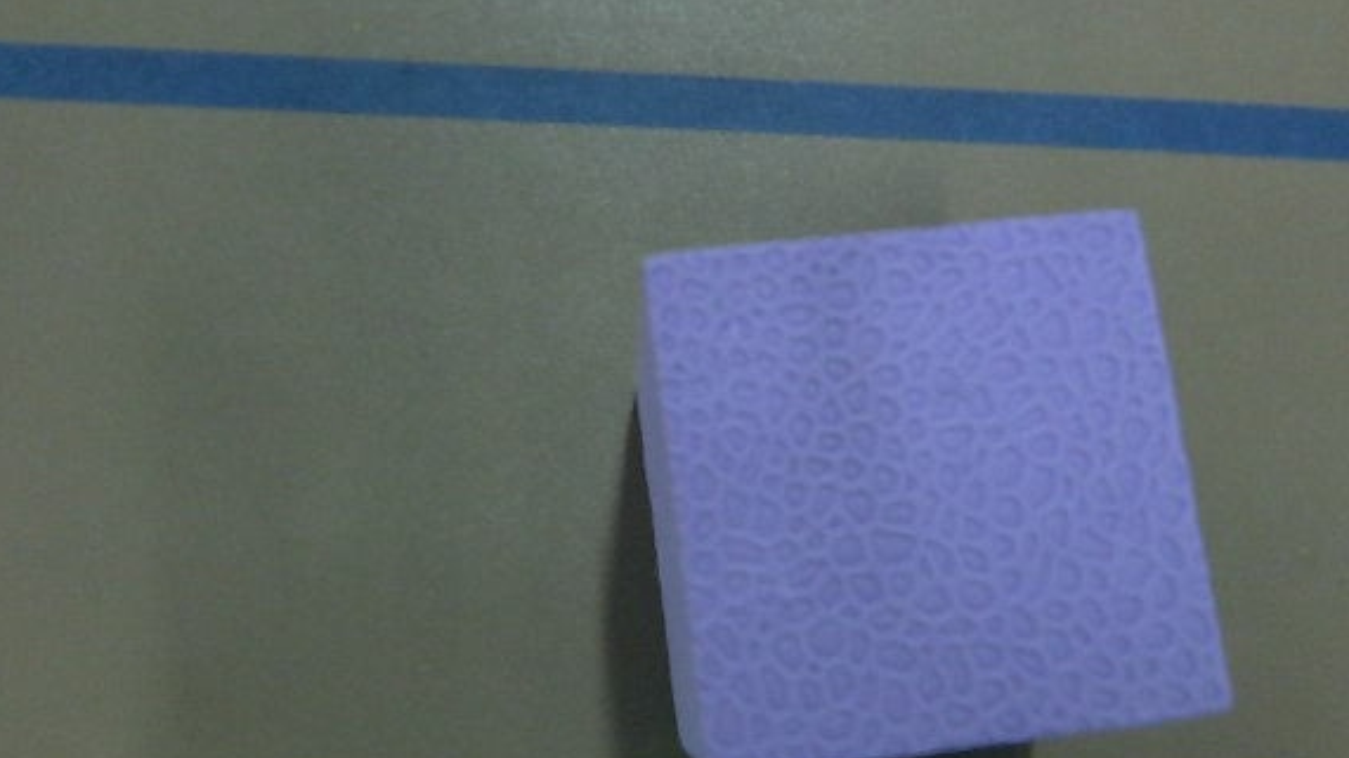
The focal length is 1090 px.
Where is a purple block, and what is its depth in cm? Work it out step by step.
Position in the image: (920, 475)
Opposite edges: (888, 233), (959, 747)
Apparent size = √((959 - 888)² + (747 - 233)²) = 519 px
Physical size ≈ 6.0 cm
Distance from the camera = focal length × physical size / apparent size = 1090 × 6.0 / 519 = 12.6 cm
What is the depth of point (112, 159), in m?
0.187
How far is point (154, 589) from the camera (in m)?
0.178
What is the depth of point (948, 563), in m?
0.124
